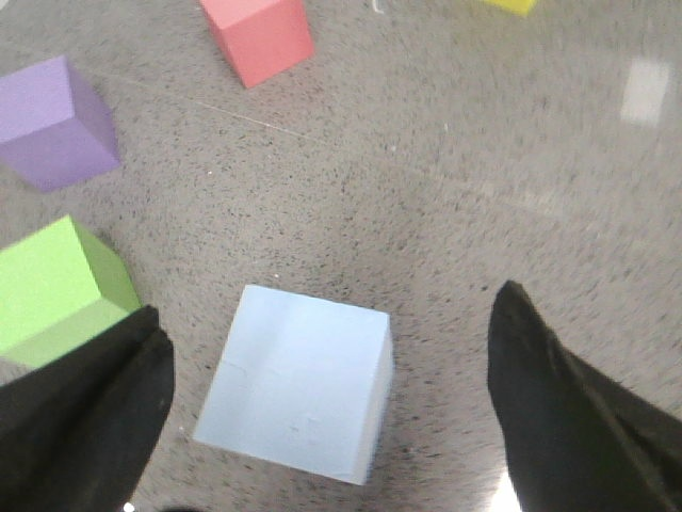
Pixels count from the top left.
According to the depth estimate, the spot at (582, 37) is 39.4 cm from the camera.
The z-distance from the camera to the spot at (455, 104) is 38.2 cm.
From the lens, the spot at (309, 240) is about 34.7 cm away.
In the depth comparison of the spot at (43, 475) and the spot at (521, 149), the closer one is the spot at (43, 475).
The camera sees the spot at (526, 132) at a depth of 36.3 cm.
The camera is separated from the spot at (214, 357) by 31.9 cm.
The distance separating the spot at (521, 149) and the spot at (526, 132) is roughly 1.5 cm.
